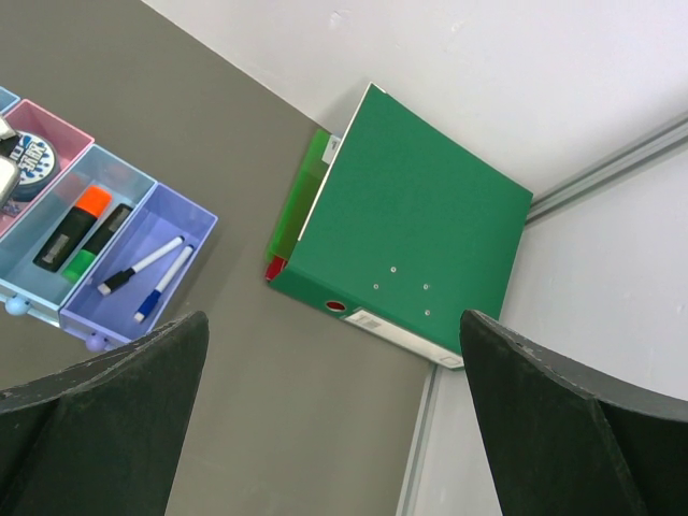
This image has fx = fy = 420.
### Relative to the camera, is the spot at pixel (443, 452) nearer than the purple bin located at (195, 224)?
no

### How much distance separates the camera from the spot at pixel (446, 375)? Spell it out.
sixty-four centimetres

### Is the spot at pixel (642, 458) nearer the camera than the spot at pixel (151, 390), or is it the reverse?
the spot at pixel (642, 458)

